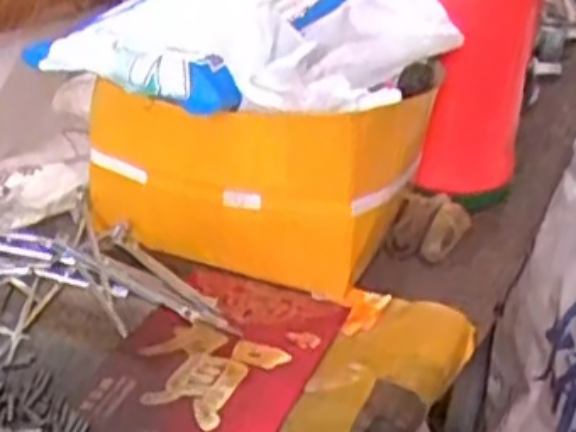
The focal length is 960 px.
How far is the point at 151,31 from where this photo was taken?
0.468 metres

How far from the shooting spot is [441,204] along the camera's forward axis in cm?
54.8

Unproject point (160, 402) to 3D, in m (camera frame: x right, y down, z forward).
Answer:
(-0.054, 0.079, 0.407)

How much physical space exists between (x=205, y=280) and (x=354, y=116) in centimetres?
11.8

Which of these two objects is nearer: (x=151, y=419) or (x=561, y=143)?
(x=151, y=419)

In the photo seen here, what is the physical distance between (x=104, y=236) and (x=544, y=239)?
1.105 feet

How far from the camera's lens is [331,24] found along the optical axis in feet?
1.650

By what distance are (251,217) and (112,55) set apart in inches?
4.14

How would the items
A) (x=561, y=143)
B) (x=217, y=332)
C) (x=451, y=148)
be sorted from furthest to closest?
(x=561, y=143) > (x=451, y=148) > (x=217, y=332)

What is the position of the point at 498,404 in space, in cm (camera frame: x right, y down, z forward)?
(17.8, 15.9, 82.7)

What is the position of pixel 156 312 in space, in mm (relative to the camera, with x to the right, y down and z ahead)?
(-63, 47, 461)

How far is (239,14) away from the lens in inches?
18.77

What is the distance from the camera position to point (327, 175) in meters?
0.458

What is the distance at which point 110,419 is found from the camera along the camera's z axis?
39.9 cm

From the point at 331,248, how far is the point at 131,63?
134 millimetres

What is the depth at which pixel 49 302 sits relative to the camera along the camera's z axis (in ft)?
1.543

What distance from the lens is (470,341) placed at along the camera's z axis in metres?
0.484

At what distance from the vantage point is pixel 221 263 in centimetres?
50.6

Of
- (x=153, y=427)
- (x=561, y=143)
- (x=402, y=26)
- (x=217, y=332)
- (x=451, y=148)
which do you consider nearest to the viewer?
(x=153, y=427)

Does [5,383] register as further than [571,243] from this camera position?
No

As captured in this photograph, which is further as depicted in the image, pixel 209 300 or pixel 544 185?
pixel 544 185

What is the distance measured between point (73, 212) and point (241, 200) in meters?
0.112

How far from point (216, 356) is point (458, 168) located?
23.4 cm
